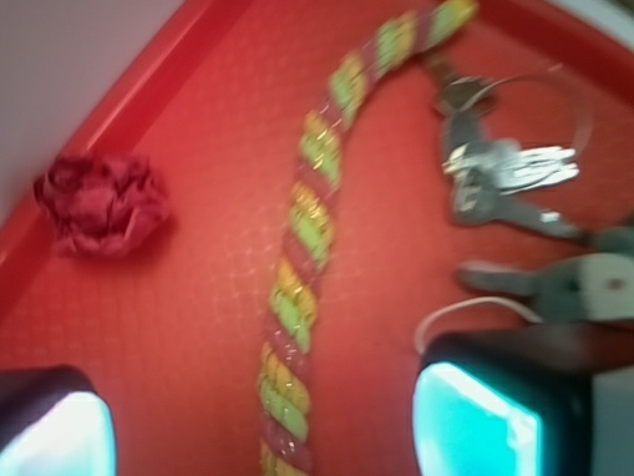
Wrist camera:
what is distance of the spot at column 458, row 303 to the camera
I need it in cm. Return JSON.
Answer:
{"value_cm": 16.1}
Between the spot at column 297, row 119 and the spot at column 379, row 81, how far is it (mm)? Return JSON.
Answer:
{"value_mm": 40}
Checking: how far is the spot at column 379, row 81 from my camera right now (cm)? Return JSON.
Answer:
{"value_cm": 18.2}
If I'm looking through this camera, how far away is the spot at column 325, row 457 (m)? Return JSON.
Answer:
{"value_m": 0.152}
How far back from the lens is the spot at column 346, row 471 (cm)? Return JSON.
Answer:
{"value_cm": 15.2}
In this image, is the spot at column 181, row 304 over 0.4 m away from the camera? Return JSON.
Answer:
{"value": false}
